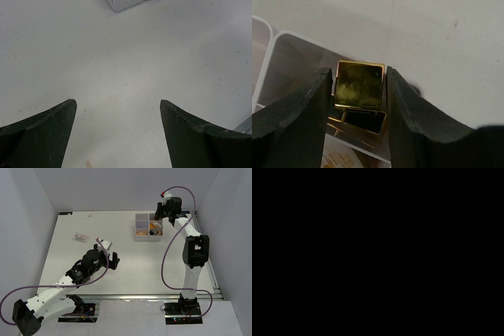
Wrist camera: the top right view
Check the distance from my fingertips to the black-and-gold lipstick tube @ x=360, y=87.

I estimate 14 millimetres.

